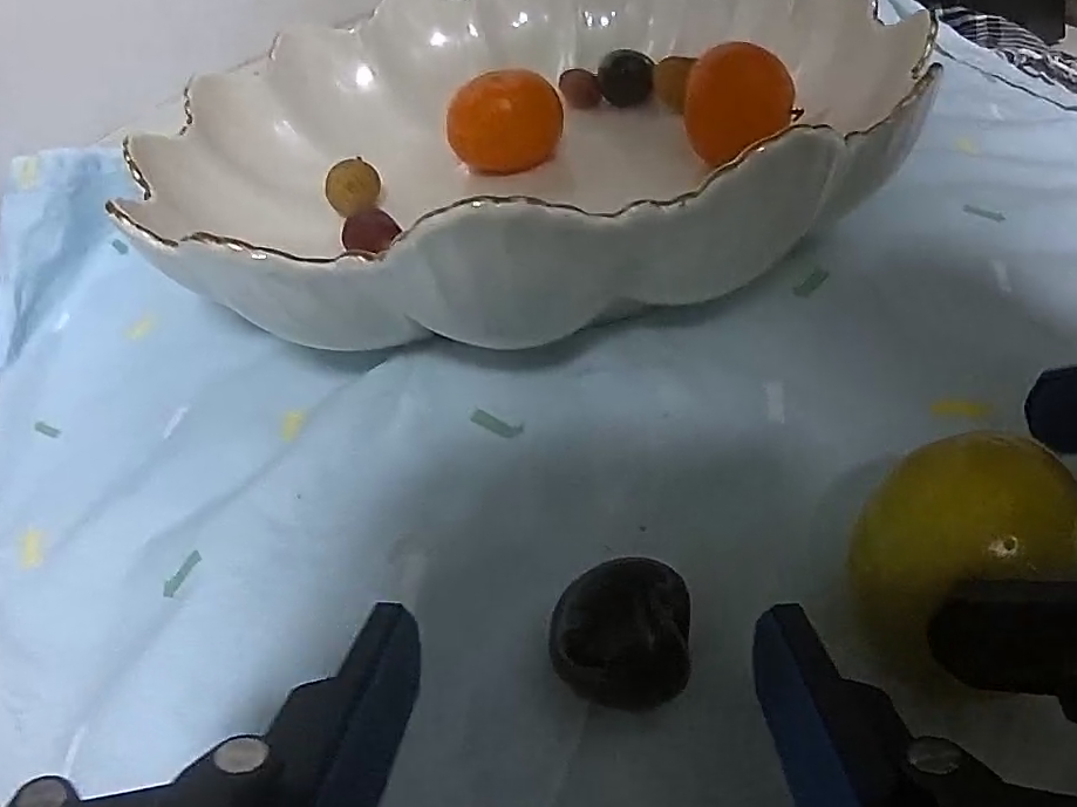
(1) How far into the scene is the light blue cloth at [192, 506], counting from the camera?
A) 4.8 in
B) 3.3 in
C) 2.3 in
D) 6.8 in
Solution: D
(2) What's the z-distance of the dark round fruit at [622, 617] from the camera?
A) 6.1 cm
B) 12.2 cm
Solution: B
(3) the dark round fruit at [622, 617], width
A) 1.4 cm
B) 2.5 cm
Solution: B
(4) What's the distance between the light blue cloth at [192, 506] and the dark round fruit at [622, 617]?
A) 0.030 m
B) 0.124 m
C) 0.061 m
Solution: B
